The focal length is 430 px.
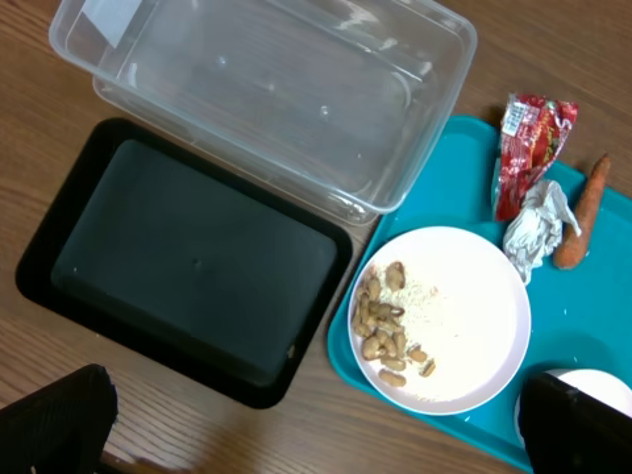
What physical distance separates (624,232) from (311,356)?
36.9 centimetres

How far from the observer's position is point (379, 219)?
0.446 m

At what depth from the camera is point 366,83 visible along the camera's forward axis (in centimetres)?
45.2

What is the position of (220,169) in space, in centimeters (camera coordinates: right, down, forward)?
(-9.7, -6.9, 43.4)

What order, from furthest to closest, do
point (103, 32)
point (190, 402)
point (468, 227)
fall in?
point (468, 227)
point (190, 402)
point (103, 32)

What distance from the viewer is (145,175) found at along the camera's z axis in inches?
17.03

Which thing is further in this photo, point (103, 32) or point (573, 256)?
point (573, 256)

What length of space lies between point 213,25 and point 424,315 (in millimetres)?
371

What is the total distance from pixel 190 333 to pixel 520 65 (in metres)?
0.458

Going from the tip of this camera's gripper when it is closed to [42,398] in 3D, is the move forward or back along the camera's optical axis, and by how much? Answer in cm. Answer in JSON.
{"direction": "back", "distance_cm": 2.1}

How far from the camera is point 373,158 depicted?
0.448 metres

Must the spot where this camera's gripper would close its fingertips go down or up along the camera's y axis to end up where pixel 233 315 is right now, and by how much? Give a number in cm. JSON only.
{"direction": "down", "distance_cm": 4.5}

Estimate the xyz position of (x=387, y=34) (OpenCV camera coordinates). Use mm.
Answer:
(73, -205, 432)

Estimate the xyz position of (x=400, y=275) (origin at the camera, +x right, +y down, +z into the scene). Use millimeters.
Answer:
(86, 39, 431)

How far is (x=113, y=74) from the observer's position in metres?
0.425

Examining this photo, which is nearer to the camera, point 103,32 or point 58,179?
point 103,32

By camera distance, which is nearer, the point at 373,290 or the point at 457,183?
the point at 373,290

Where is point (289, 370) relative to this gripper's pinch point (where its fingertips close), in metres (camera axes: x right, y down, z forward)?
(-0.026, 0.100, 0.332)

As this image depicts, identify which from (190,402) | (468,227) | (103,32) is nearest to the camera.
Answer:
(103,32)

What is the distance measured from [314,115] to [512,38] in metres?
0.242

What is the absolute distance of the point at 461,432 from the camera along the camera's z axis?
17.01 inches

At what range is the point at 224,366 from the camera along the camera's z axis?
42.7 cm

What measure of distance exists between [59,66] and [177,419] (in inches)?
14.85

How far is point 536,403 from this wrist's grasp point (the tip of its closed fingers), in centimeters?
4.7

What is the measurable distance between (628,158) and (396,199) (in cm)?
31.6

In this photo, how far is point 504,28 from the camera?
1.552 ft

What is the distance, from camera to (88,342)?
16.50 inches
